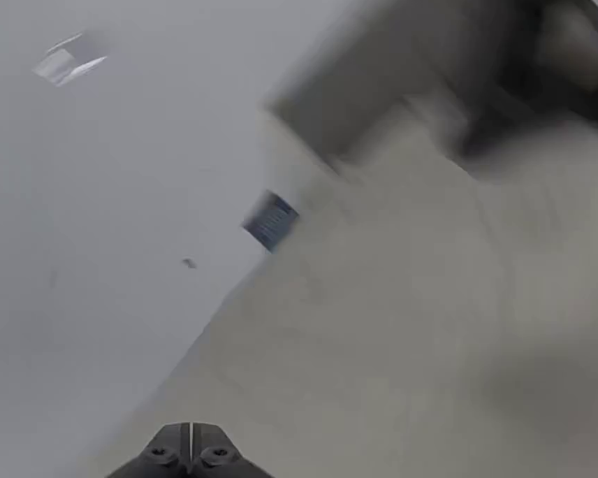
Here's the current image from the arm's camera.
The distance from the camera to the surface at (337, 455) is 44cm.
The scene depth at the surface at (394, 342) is 58cm.
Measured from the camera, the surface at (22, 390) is 62cm away.
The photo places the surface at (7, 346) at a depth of 61cm.
